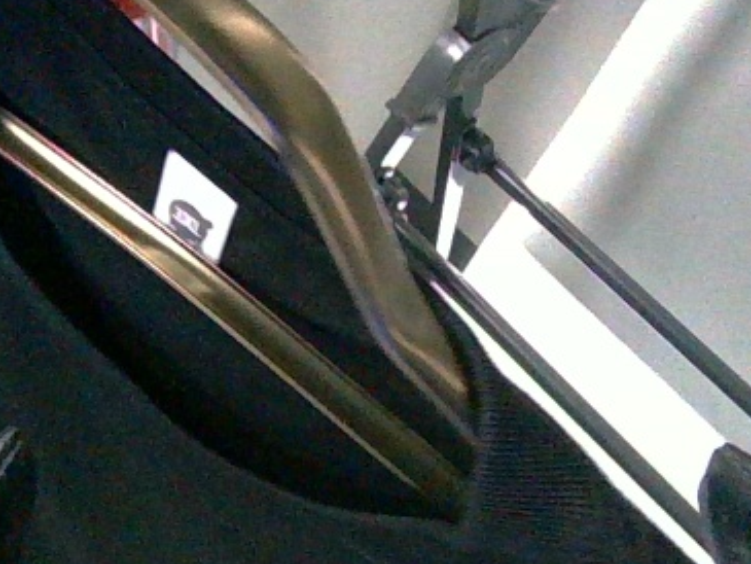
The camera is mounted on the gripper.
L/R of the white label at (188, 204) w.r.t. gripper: Left.
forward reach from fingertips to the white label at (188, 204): 3 inches.
